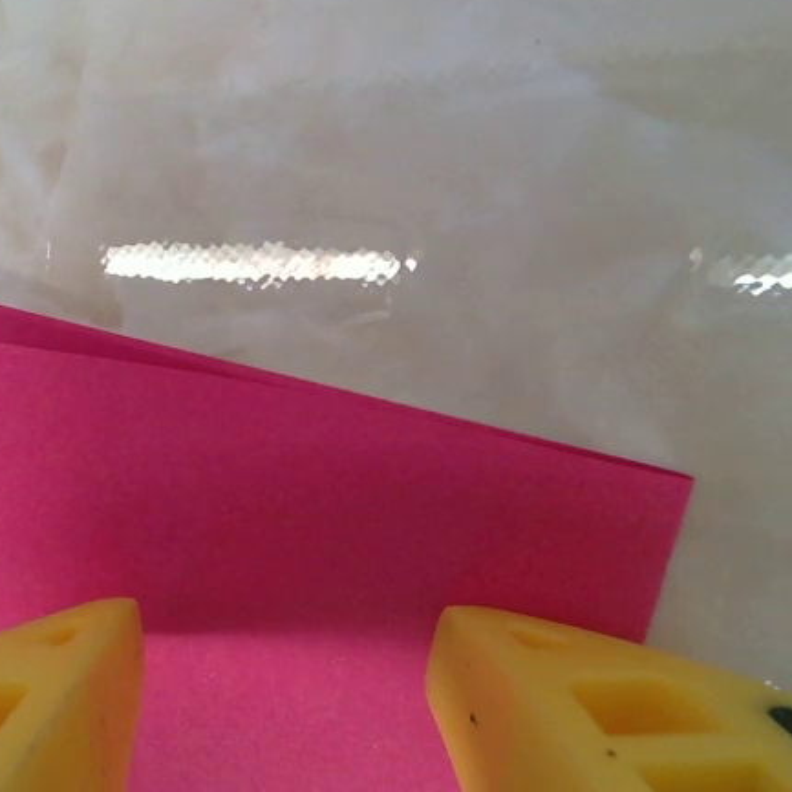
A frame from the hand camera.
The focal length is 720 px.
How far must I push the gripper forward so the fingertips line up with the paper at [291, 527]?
Close to 0.006 metres.
